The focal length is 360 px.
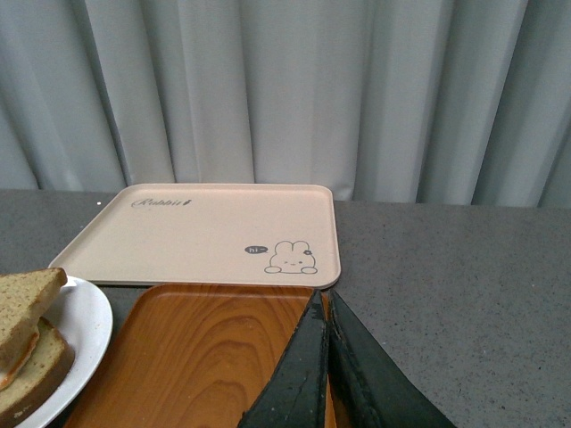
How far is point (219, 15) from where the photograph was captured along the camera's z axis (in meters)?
0.49

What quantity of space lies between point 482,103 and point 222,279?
464 mm

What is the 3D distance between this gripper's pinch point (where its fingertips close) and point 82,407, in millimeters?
309

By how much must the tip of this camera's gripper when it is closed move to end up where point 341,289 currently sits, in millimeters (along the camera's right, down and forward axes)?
(59, 64, 329)

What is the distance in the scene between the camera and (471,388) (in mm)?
318

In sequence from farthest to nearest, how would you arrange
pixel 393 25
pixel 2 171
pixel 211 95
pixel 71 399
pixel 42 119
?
pixel 2 171, pixel 42 119, pixel 211 95, pixel 393 25, pixel 71 399

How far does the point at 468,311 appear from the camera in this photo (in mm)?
397

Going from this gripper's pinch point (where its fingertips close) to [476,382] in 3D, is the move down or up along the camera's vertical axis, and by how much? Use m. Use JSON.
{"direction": "down", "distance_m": 0.129}

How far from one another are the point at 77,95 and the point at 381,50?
48.4cm

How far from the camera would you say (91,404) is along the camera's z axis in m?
0.31

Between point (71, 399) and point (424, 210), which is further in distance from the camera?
point (424, 210)

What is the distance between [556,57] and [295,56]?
0.37 m

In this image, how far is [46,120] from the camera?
608mm

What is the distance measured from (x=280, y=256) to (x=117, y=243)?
0.24 metres

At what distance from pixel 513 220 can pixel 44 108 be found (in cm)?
79.2

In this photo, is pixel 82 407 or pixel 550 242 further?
pixel 550 242

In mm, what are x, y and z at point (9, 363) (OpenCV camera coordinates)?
(-227, 119, 289)

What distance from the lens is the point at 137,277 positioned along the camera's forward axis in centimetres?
45.1

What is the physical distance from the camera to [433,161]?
619 mm

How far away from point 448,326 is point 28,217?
2.134 feet

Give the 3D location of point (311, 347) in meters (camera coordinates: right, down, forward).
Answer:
(0.005, 0.027, 0.075)

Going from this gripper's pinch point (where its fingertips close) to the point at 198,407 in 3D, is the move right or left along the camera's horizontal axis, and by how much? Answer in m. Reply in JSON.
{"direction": "left", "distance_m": 0.083}

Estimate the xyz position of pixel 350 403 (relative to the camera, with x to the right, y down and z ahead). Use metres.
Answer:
(0.013, 0.038, 0.073)

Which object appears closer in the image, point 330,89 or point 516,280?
point 516,280

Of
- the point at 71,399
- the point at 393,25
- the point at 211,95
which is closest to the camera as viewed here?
the point at 71,399

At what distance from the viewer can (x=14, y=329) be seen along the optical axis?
0.971 feet

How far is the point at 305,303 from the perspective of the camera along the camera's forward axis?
40.7 centimetres
